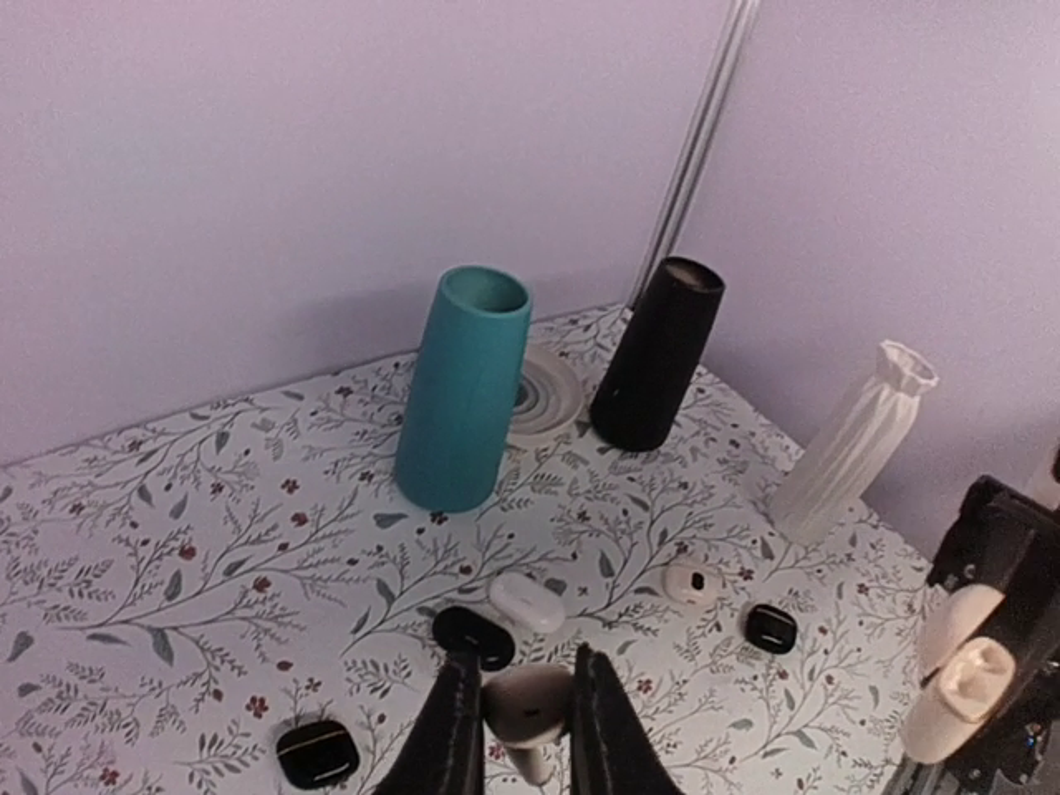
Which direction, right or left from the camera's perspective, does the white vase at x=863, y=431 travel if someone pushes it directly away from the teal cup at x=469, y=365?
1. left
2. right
2
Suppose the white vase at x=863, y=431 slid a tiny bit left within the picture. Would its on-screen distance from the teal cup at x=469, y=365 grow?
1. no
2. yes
1
